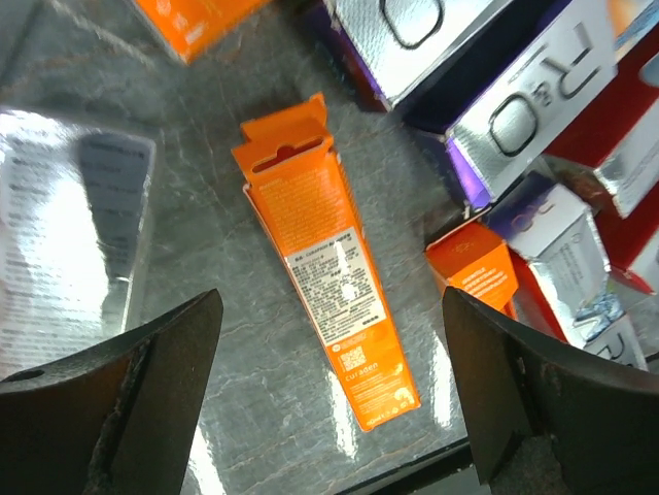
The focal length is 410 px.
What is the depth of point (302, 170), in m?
0.163
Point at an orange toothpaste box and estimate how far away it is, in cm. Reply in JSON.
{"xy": [296, 188], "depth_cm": 16.5}
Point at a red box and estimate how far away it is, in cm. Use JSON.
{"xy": [630, 239], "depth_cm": 25.0}
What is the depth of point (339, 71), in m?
0.171
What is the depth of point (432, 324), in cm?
26.3
